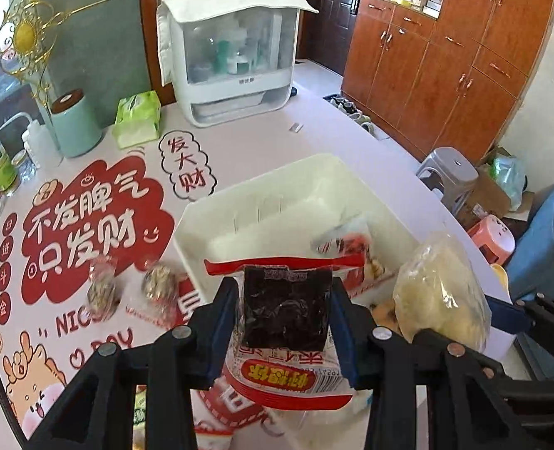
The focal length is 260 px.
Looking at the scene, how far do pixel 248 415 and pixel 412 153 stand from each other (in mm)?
1931

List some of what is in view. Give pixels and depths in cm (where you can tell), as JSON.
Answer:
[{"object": "white rectangular plastic bin", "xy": [267, 188], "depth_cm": 32.6}, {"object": "green tissue pack", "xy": [138, 119], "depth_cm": 41.9}, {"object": "brown lid", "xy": [67, 101]}]

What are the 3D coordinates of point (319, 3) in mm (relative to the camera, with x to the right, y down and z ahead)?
(490, -2552, 2100)

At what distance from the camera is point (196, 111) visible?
0.462 m

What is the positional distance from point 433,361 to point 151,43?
681 millimetres

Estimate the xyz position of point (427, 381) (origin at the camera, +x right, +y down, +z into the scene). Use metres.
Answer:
(0.049, 0.052, 0.062)

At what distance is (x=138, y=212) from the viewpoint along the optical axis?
365 mm

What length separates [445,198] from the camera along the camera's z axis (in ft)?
3.686

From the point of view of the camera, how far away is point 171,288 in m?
0.278

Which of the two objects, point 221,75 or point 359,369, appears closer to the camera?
point 359,369

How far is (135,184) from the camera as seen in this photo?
398 mm

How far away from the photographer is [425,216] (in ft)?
1.328

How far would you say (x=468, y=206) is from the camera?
3.990ft

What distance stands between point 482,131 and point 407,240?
4.826ft

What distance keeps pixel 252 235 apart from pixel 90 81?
1.798ft

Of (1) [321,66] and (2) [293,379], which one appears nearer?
(2) [293,379]

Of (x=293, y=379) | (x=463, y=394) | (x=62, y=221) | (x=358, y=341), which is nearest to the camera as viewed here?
(x=463, y=394)

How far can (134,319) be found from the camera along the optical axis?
10.68 inches
